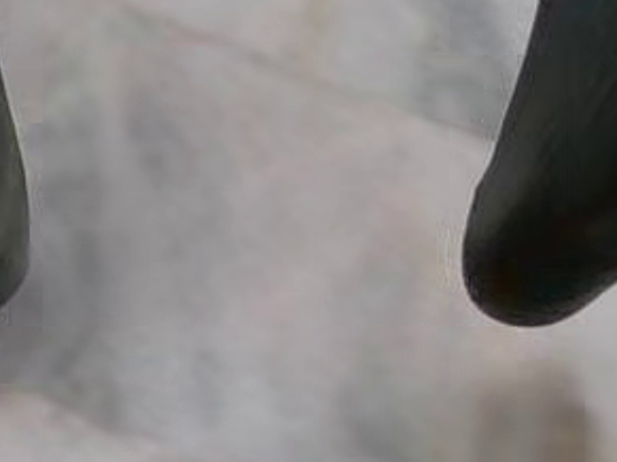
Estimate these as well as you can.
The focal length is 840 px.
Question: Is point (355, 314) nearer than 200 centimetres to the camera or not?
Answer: Yes.

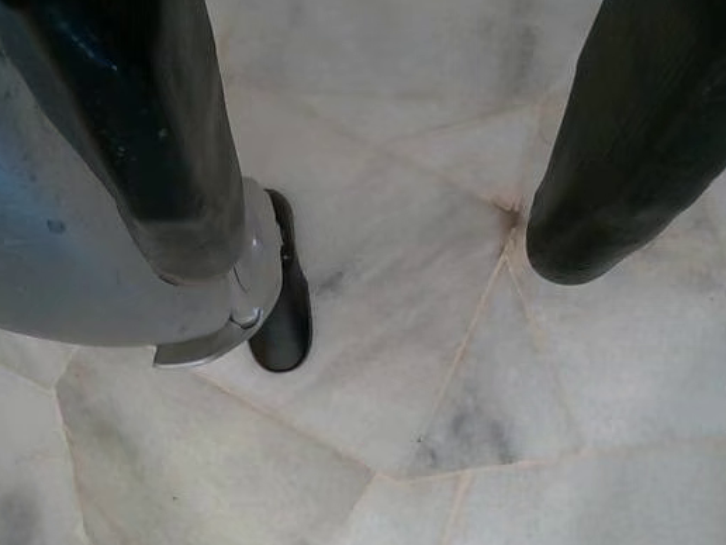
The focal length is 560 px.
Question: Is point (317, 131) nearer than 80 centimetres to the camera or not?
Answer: Yes.

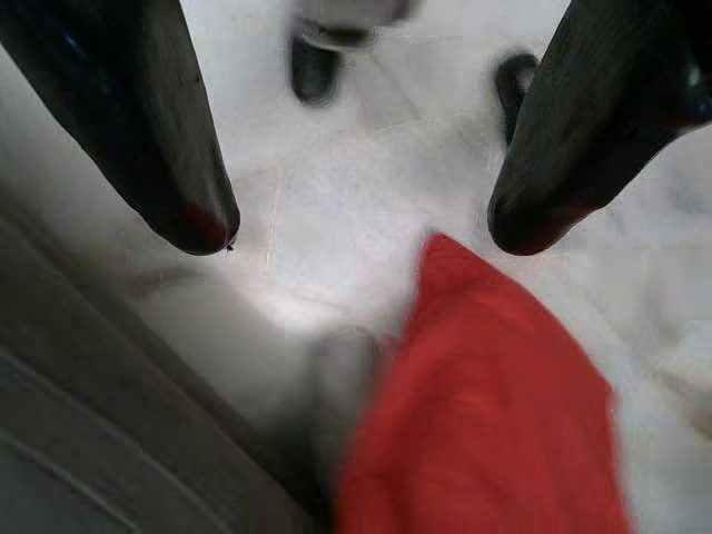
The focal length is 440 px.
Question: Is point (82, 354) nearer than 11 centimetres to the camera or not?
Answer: No.

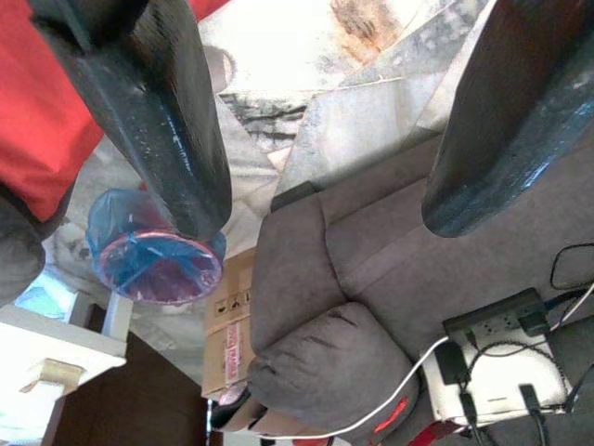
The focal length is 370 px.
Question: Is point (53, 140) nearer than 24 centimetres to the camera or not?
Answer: No.

